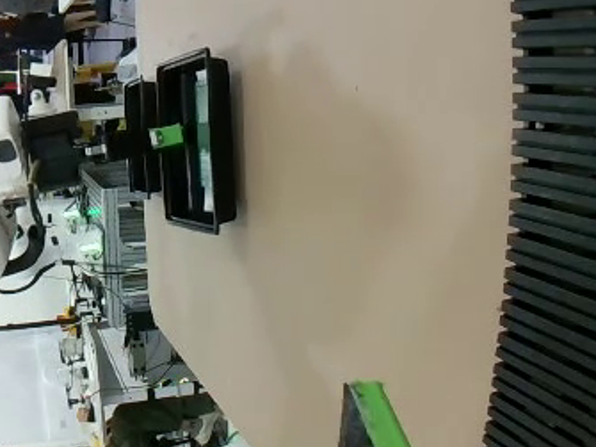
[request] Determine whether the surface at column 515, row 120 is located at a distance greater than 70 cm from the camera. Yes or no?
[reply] No
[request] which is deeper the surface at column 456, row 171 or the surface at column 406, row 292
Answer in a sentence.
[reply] The surface at column 406, row 292 is the more distant one.
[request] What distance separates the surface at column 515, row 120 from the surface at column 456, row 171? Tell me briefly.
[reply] Around 7.7 cm.
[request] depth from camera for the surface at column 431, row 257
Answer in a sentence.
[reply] It's about 37.8 cm away.
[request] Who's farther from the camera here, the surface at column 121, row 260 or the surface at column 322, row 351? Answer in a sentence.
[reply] My answer is the surface at column 121, row 260.
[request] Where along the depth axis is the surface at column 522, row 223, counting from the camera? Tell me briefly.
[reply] Around 28.0 cm.
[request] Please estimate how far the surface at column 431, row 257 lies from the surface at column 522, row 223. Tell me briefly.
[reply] Somewhere around 10.3 cm.
